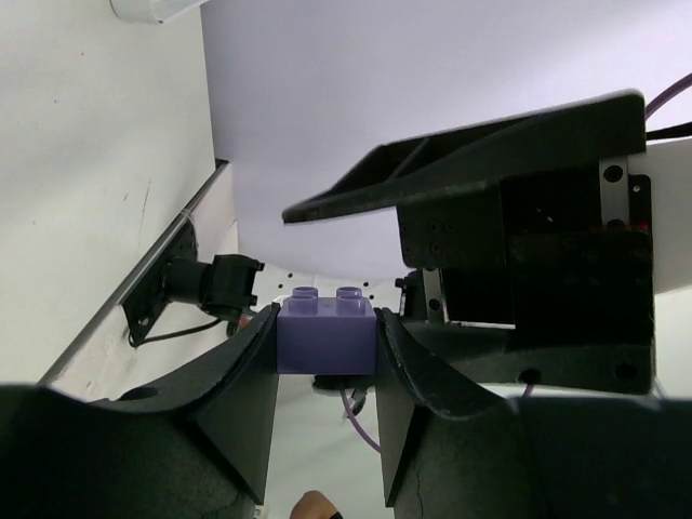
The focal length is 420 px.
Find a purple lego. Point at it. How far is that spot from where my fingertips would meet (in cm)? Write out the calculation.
Where the fingertips would meet: at (327, 312), depth ≈ 14.9 cm
Purple lego: at (325, 334), depth ≈ 13.1 cm
Ahead = object depth − fingertip depth = 13.1 − 14.9 = -1.8 cm
Right of the fingertips ≈ 0.0 cm
Down from the fingertips ≈ 0.5 cm
Straight-line distance = √(ahead² + right² + down²) = √((-1.8)² + 0.0² + 0.5²) = 1.9 cm
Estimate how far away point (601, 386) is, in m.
0.155
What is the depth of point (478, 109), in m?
0.691
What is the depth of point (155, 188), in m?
0.554
